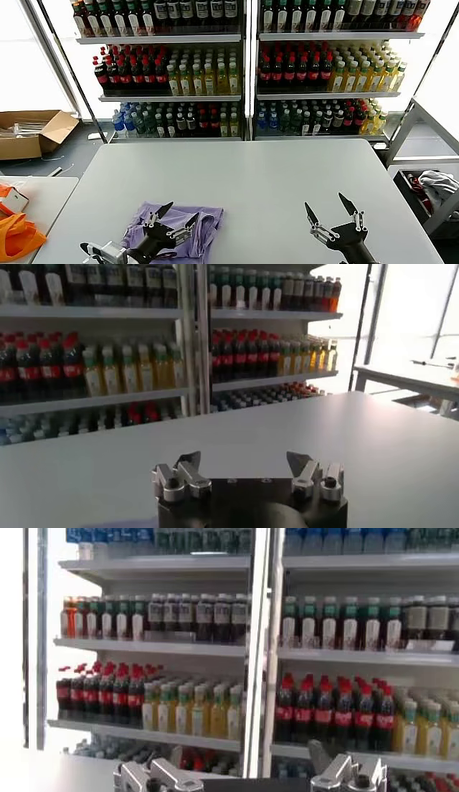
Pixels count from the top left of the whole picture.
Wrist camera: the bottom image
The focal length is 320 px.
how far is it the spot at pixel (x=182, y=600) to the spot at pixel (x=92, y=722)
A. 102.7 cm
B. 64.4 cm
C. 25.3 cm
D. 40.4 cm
B
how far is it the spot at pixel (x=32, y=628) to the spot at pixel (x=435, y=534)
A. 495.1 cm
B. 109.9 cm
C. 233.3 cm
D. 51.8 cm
C
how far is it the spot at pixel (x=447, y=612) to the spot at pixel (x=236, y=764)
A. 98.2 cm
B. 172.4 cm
A
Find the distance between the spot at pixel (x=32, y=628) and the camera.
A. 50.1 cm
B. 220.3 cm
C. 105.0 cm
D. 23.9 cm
B
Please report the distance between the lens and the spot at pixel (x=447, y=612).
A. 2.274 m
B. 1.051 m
B
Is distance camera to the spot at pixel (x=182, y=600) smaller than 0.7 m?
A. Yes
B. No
B
